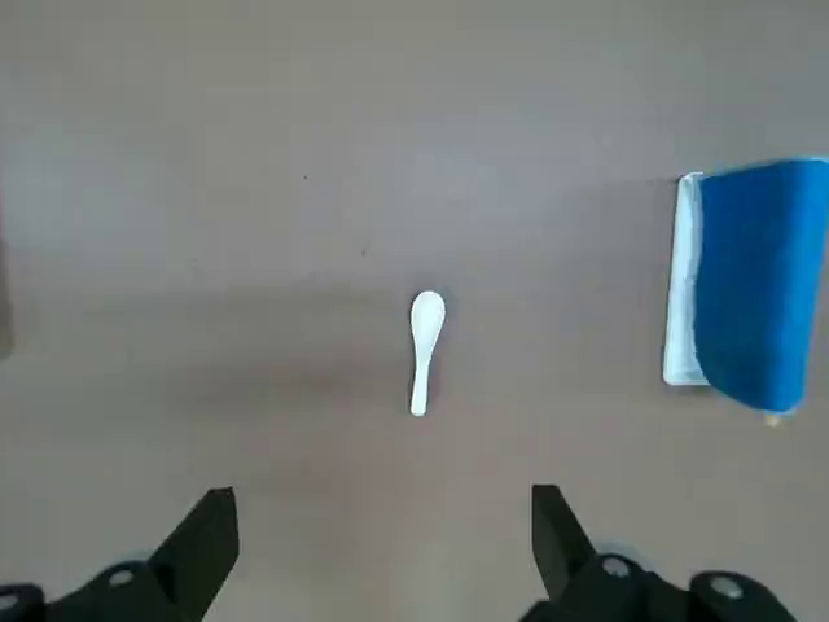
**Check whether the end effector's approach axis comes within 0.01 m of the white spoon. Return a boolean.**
False

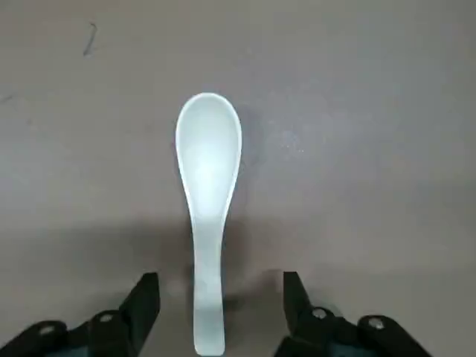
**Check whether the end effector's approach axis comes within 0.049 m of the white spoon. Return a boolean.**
False

